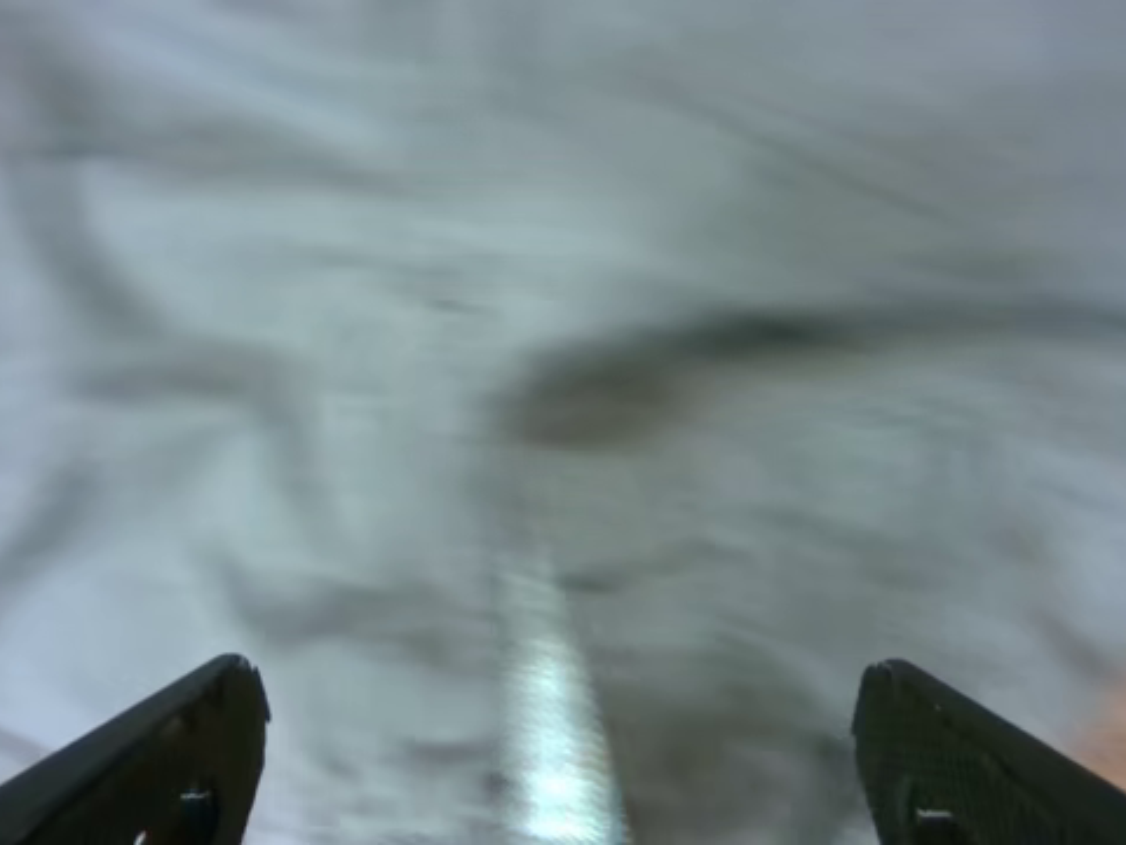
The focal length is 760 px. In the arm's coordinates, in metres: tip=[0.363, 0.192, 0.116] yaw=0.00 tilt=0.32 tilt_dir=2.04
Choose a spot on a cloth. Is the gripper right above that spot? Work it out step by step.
Cloth: pixel (240, 233)
Spot straight below the gripper: (625, 478)
Error right in the image ~ -0.117 m
Error up in the image ~ 0.070 m
Image right, in the arm's axes = (cos(yaw), sin(yaw)) = (cos(0.00), sin(0.00)) = (1.000, 0.000)
Image up, in the arm's axes = (-sin(yaw), cos(yaw)) = (0.000, 1.000)
Move = error right * image right + error up * image up = -0.117 * (1.000, 0.000) + 0.070 * (0.000, 1.000) = (-0.117, 0.070) m
New position = tip + move = (0.363, 0.192) + (-0.117, 0.070) = (0.246, 0.262) m
Length of the move = sqrt((-0.117)**2 + 0.070**2) = 0.136 m
Lined up (within 0.02 m)? 0.136 >= 0.02, so no
